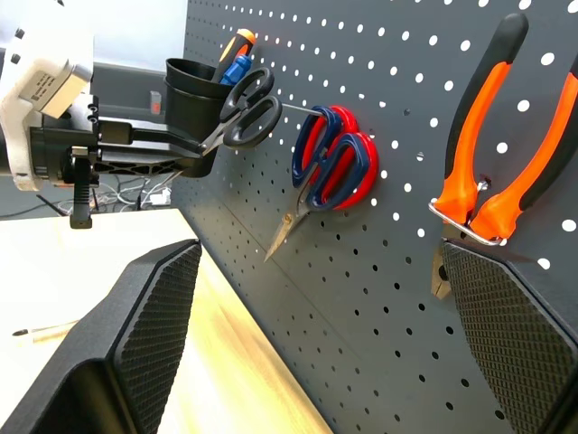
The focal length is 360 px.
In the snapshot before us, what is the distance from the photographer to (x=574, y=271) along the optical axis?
171 millimetres

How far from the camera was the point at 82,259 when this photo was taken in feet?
1.625

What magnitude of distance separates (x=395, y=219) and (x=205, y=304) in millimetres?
299

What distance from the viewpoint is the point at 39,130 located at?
200 millimetres

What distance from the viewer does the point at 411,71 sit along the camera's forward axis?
9.33 inches

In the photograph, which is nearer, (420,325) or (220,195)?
(420,325)

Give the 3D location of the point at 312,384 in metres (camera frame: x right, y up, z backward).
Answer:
(0.030, -0.175, -0.371)

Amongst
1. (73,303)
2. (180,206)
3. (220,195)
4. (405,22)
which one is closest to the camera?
(405,22)

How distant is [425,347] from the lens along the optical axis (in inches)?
9.75

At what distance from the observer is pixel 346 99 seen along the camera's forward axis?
11.35 inches

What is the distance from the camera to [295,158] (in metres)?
0.321

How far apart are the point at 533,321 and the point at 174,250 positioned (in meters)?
0.079

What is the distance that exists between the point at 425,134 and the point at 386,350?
0.166m

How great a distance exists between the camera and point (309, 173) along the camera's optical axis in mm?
313

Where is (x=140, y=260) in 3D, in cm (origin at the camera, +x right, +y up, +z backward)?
(-3.3, -1.0, -8.3)

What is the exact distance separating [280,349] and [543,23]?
14.76 inches

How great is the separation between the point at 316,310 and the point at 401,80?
8.68 inches

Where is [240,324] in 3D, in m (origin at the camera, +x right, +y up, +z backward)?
(-0.055, -0.135, -0.451)

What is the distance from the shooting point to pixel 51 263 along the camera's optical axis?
477 mm

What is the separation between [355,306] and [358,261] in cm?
4.1

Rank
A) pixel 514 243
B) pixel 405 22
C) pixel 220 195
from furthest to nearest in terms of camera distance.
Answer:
pixel 220 195
pixel 405 22
pixel 514 243

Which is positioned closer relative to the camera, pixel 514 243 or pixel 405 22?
pixel 514 243

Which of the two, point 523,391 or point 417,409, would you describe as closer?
point 523,391
